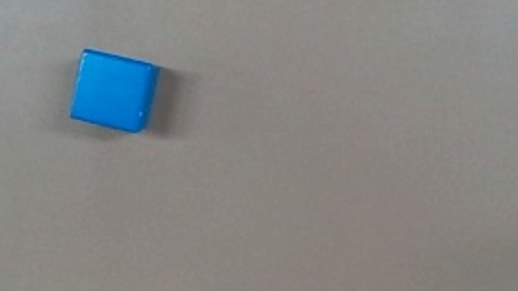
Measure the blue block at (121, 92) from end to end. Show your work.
Real span ≈ 5.3 cm
Endpoints: (77, 83), (151, 99)
Apparent span = √((151 − 77)² + (99 − 83)²) = 76 px
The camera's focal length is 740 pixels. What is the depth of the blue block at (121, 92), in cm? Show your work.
Depth = focal length × real span / apparent span = 740 × 5.3 / 76 = 51.6 cm
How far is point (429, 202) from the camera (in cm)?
56.3
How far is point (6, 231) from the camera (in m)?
0.579
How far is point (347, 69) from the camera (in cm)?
55.1
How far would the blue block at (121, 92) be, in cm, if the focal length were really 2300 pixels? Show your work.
Depth = focal length × real span / apparent span = 2300 × 5.3 / 76 = 160.4 cm
